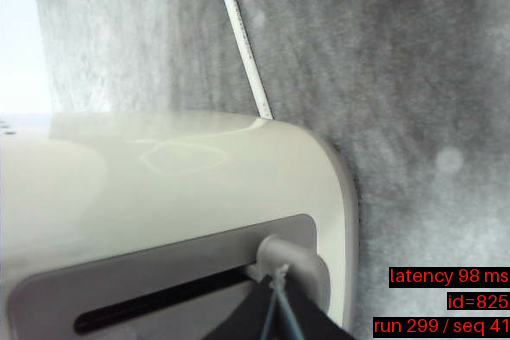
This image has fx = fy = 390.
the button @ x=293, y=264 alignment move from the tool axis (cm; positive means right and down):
[0.2, -0.5]
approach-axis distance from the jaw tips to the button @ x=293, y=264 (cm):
1.3
